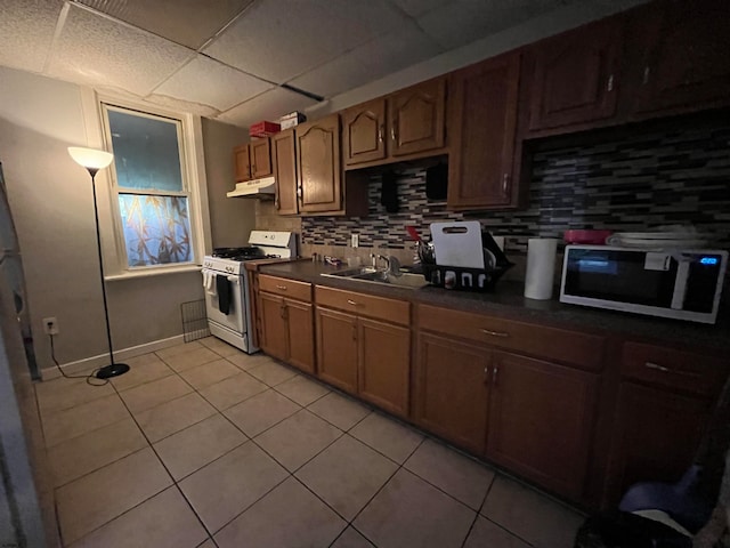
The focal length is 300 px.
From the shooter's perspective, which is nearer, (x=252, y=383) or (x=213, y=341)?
(x=252, y=383)

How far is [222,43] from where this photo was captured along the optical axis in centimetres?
184

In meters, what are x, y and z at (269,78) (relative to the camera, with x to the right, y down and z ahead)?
(-0.74, -1.51, 2.29)

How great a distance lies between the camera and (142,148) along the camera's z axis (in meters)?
2.86

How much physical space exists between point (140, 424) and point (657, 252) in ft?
9.33

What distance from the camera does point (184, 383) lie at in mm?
2381

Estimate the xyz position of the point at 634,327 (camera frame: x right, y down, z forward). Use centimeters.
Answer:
(100, 20, 109)

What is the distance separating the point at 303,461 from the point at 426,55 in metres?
2.65

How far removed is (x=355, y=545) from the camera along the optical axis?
1.18 meters

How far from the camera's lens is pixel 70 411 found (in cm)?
202

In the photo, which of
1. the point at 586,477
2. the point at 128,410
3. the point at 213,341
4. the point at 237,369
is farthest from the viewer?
the point at 213,341

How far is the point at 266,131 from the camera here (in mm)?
2916

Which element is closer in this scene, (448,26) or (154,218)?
(448,26)

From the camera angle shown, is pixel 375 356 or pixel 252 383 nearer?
pixel 375 356

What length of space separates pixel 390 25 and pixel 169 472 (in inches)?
107

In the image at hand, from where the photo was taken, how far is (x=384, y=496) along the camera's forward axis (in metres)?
1.39

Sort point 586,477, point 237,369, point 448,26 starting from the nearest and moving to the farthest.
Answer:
point 586,477
point 448,26
point 237,369

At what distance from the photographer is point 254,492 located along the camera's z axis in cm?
141

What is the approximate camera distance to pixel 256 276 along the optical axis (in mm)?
2664

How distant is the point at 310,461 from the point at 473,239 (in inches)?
57.8

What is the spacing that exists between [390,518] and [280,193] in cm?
261

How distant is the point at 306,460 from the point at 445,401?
82cm

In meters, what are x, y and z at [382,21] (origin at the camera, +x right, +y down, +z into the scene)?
(0.10, -1.42, 1.66)
